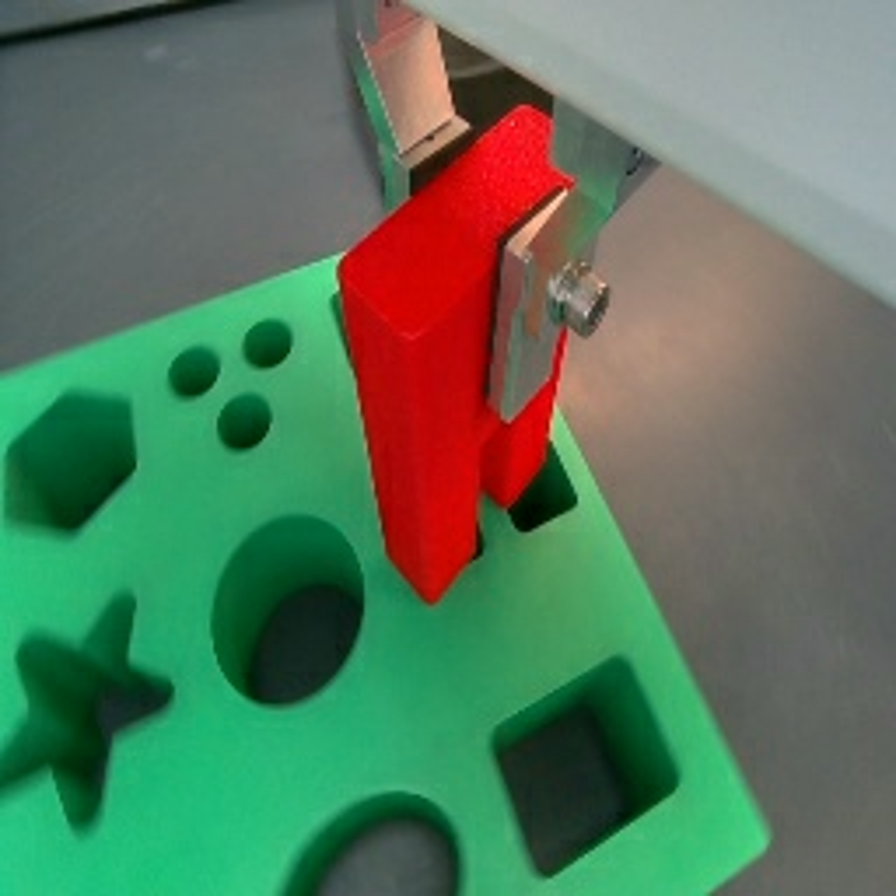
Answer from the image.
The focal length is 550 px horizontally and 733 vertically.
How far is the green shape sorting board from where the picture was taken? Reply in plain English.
Depth: 17.8 cm.

